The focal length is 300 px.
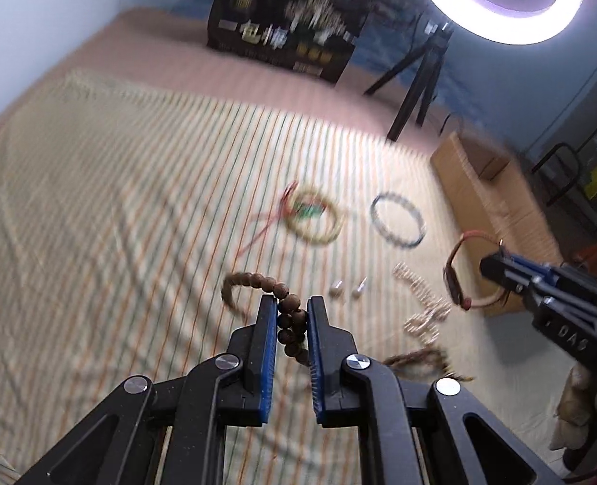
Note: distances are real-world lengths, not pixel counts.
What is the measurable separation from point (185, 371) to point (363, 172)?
11.15 inches

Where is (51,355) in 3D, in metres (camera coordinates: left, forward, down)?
(0.176, 0.144, 0.084)

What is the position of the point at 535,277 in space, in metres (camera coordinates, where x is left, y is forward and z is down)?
(-0.160, 0.151, 0.026)

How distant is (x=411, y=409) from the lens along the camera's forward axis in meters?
0.066

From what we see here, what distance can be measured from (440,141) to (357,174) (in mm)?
263

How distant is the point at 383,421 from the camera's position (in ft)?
0.191

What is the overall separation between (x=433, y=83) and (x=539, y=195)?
1.700 meters

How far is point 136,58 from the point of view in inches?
12.99

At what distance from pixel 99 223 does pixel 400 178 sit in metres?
0.344

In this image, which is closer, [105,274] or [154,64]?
[105,274]

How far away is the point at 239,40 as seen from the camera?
38.2cm

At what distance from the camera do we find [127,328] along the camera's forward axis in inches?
7.09

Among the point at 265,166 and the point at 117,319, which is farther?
the point at 265,166

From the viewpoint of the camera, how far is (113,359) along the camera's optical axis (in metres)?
0.165

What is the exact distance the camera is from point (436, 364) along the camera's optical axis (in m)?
0.241

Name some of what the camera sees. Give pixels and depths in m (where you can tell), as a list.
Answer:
- striped cloth (97, 214): 0.208 m
- brown wooden bead strand (289, 318)

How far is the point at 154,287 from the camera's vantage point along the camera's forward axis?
200mm

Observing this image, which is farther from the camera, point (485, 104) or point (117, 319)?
point (485, 104)
